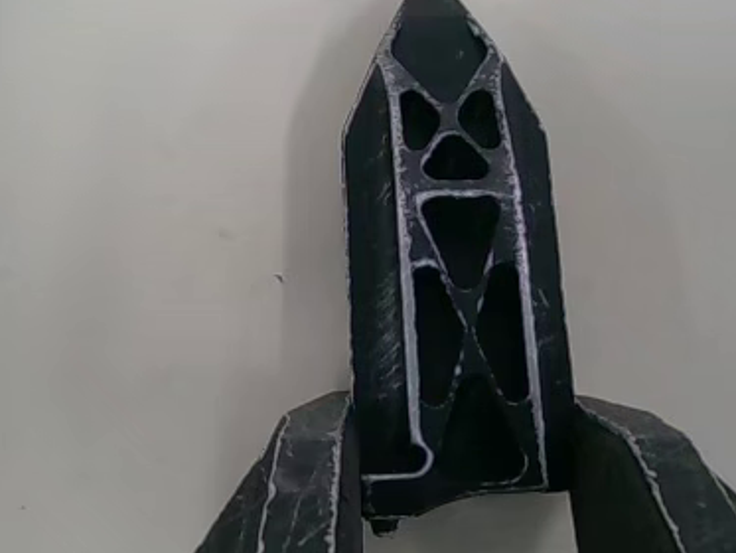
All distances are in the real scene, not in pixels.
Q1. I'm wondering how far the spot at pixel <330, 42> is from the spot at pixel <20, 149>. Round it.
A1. ~5 cm

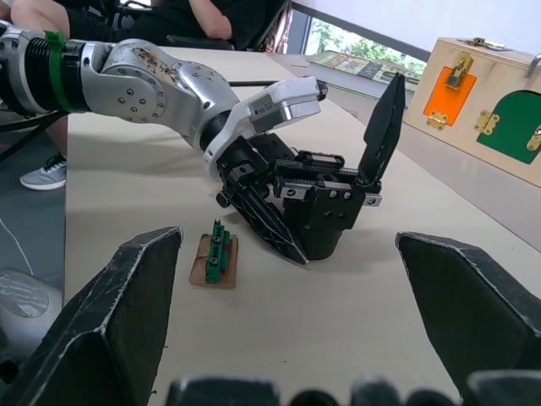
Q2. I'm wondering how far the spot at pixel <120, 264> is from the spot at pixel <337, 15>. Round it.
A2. ~137 cm

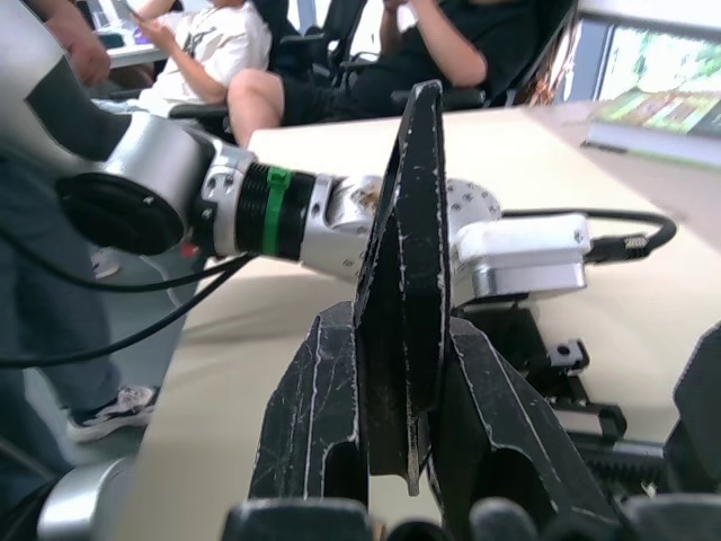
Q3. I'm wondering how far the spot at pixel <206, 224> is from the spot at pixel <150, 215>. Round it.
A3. ~3 cm

